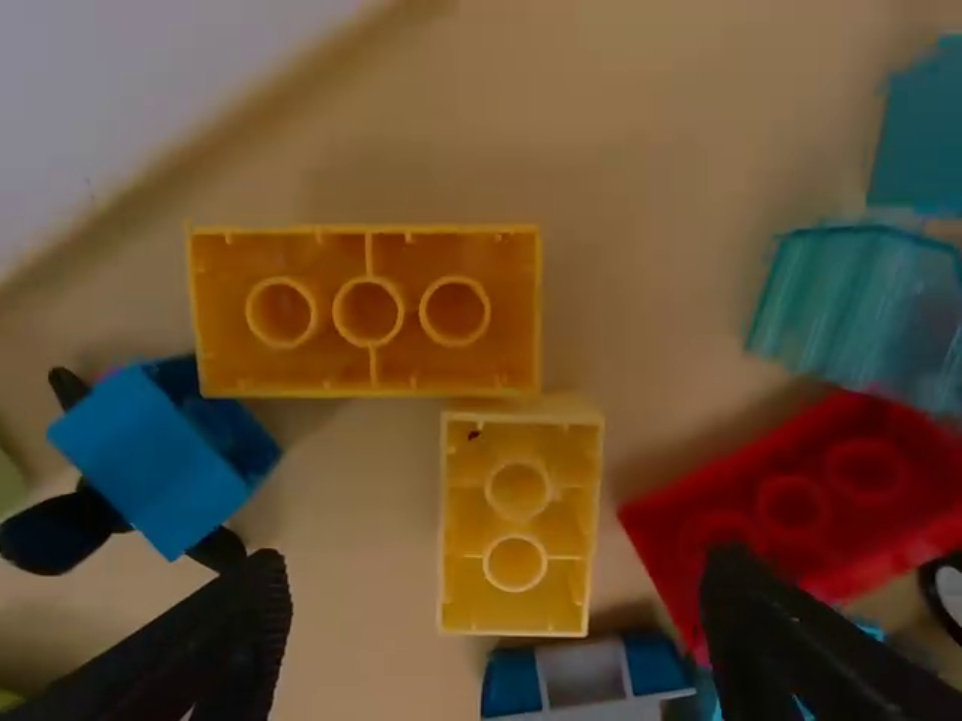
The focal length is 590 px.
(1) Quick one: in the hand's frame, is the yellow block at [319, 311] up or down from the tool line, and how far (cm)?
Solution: Up 3.2 cm.
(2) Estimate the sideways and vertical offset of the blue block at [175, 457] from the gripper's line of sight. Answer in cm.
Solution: Left 6.0 cm / up 0.9 cm.
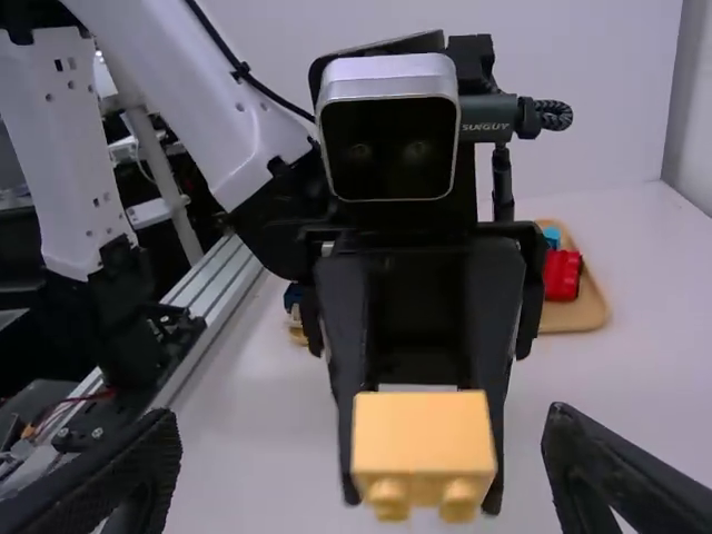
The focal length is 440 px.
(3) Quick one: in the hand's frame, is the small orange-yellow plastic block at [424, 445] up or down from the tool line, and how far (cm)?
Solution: Down 0.6 cm.
